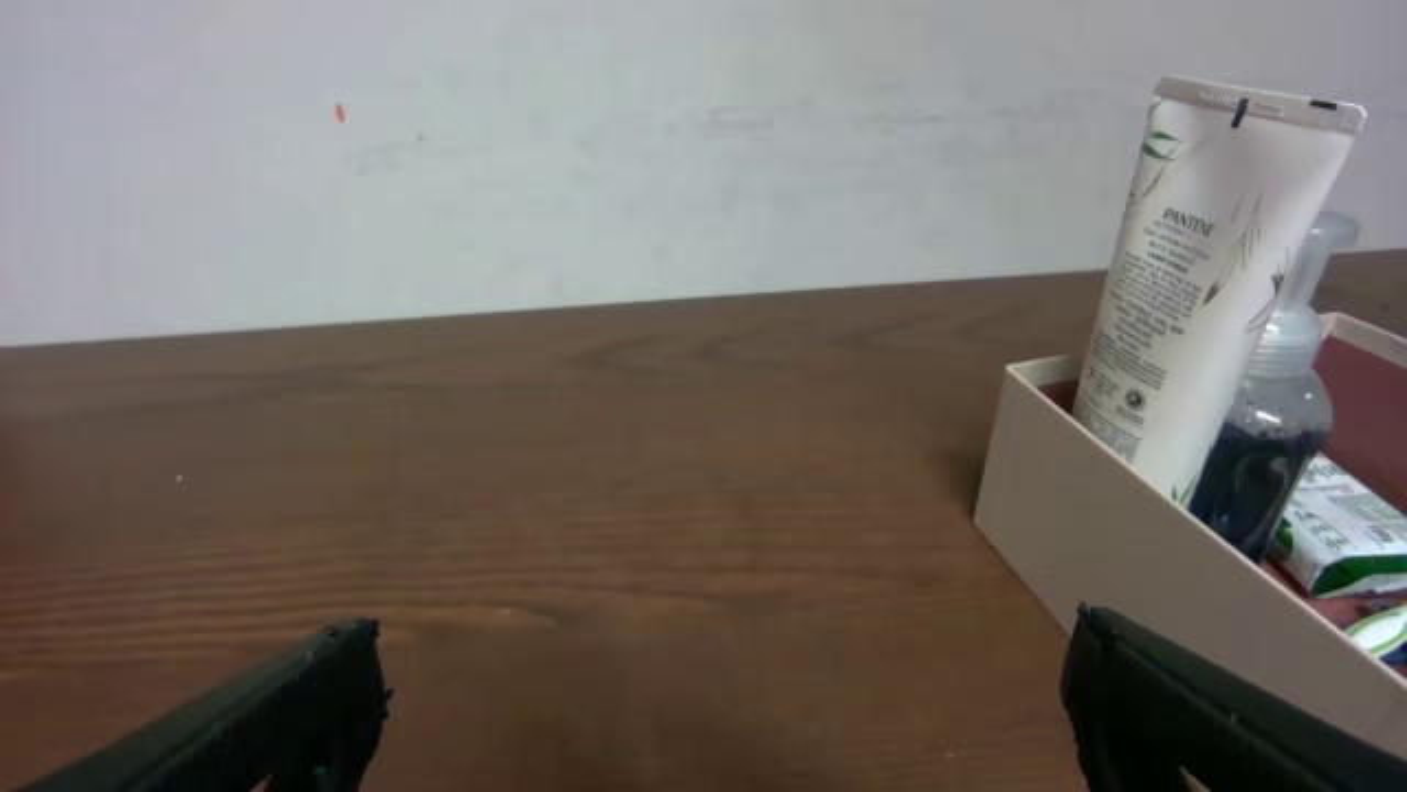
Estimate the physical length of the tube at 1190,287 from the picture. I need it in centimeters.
12.6
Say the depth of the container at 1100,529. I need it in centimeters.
27.1
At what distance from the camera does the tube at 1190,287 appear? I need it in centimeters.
23.8
